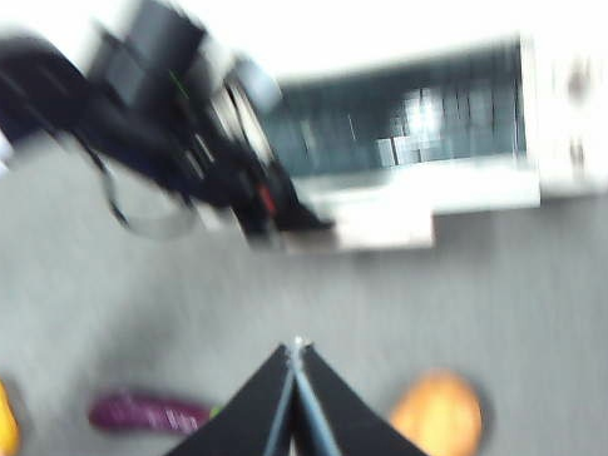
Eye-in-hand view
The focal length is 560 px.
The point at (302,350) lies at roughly 4.8 in from the camera.
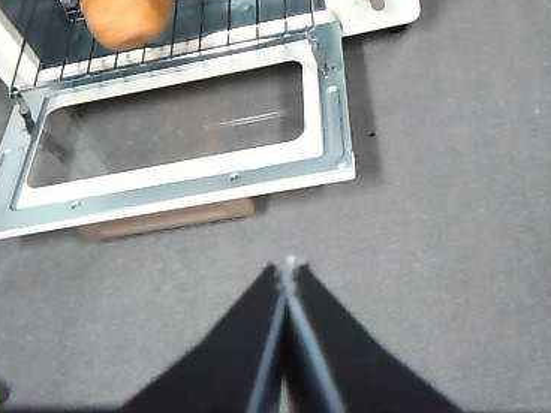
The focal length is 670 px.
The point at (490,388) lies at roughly 15.6 in from the camera.
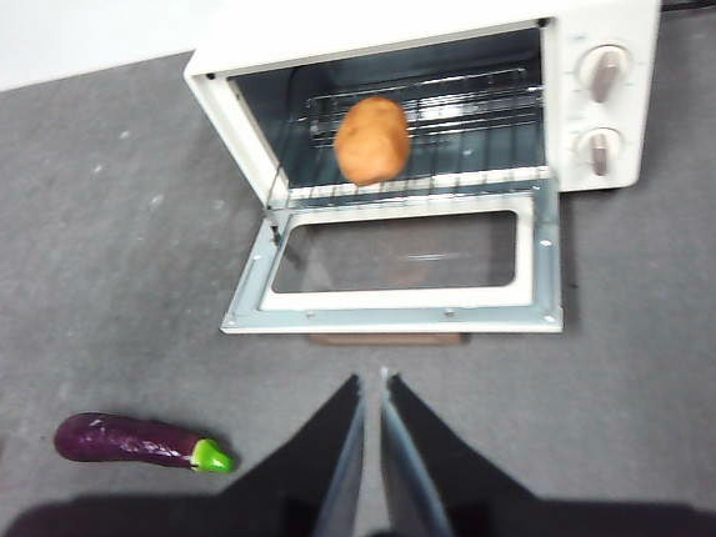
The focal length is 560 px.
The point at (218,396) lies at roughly 20.2 in from the camera.
